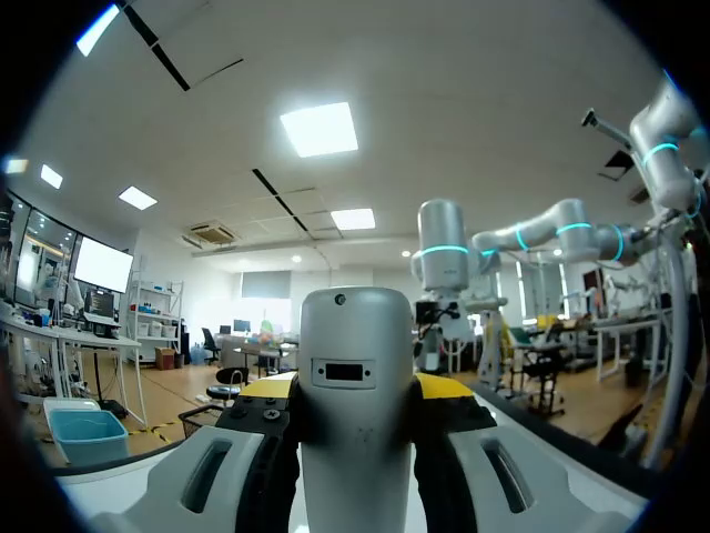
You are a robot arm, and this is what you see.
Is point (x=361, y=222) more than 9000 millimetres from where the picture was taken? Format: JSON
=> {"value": false}
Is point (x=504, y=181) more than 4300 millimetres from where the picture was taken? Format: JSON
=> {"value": false}
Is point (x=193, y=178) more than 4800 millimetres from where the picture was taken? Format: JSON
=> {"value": false}
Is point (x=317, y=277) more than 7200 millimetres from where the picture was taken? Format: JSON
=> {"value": false}
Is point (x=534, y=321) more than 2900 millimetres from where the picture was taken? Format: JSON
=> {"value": true}
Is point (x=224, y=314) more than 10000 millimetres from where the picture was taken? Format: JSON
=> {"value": false}
